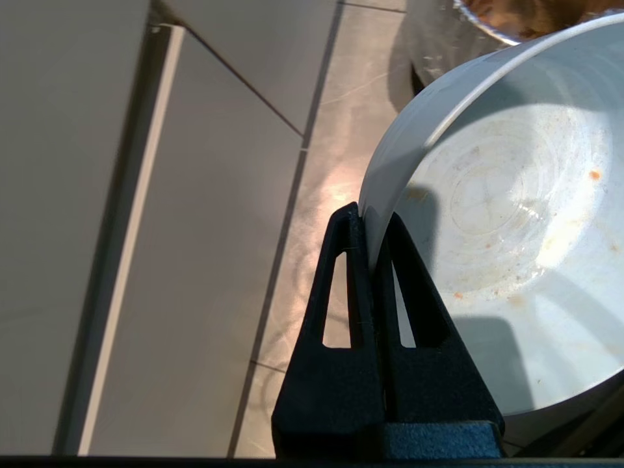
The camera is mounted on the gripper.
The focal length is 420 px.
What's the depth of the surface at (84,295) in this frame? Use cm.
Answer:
Somewhere near 27.6 centimeters.
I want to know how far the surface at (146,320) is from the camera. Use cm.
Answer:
34.5 centimeters, roughly.
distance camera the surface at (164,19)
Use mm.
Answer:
276 millimeters.
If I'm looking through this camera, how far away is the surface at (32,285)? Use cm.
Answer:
About 23.5 centimeters.
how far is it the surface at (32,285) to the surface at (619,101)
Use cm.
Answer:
Approximately 28.5 centimeters.
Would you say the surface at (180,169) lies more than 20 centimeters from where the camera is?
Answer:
Yes.
